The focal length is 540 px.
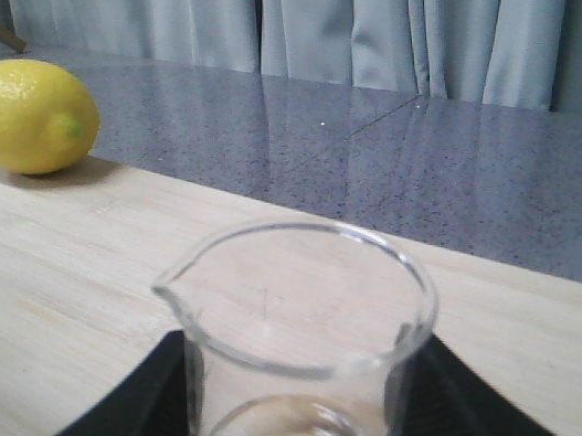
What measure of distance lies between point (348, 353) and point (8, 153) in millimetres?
242

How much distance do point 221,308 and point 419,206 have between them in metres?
0.21

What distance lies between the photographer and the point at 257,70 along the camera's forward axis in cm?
65.6

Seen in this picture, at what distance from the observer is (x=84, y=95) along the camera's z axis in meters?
0.30

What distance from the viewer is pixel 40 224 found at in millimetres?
262

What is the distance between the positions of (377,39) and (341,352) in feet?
1.58

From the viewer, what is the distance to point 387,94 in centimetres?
54.6

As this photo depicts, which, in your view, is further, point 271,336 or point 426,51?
point 426,51

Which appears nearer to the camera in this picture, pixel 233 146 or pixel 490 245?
pixel 490 245

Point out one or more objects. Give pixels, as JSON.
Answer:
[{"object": "beaker", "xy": [299, 352]}]

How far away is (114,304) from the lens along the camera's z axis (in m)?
0.20

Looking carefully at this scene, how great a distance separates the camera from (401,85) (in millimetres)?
548

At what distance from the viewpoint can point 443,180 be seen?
34.4cm

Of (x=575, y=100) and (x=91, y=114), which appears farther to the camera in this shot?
(x=575, y=100)

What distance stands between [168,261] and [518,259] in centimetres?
16.1

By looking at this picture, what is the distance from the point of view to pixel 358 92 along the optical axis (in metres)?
0.56

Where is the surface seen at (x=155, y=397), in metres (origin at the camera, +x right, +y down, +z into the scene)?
(-0.021, 0.028, 0.086)

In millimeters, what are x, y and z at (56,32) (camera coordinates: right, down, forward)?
(-350, -278, 825)
